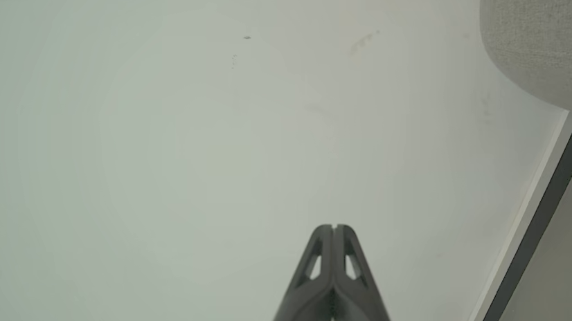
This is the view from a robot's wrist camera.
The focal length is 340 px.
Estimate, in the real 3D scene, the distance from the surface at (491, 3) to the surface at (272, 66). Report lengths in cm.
It comes to 30.4 centimeters.
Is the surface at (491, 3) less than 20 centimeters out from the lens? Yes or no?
no
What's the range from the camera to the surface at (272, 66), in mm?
Close to 538 millimeters.
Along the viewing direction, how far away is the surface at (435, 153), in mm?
Looks like 552 millimeters.
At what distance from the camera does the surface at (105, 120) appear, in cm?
The depth is 59.0 centimeters.
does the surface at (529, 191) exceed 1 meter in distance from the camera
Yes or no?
no
